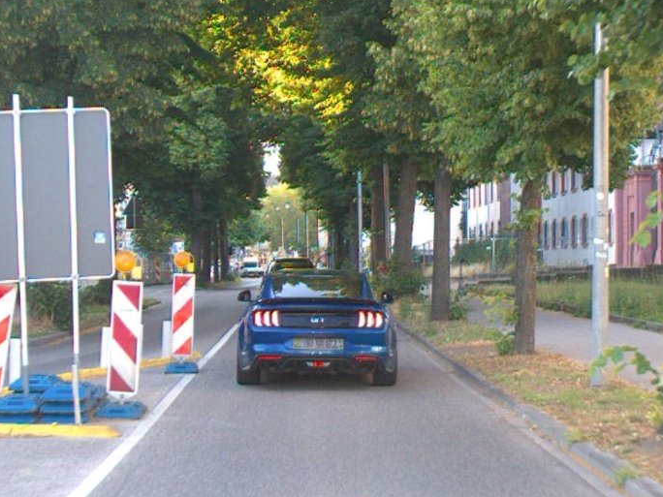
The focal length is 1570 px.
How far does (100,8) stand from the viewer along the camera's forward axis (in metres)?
33.0

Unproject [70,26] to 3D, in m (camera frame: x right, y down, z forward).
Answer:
(-5.25, -4.25, 31.59)

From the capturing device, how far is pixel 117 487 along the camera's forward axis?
1051 centimetres

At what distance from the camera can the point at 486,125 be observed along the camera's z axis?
21.6 metres

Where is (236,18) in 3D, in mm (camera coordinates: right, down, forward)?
(-2974, -6913, 49473)

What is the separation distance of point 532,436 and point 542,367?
633cm

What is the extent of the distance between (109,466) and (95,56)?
21355 millimetres

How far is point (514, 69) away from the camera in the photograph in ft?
67.3

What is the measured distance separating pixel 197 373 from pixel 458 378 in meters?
3.50

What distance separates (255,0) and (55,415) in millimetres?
30123

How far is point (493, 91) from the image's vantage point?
21.2 metres

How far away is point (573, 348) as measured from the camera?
2306 cm

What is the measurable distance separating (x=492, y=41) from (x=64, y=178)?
6341mm

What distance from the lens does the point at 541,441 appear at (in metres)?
13.1

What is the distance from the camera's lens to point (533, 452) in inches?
485

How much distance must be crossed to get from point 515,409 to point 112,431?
13.9 ft

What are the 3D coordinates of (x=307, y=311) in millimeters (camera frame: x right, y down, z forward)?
(-270, 678, 17707)

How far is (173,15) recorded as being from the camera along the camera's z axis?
32.9 metres
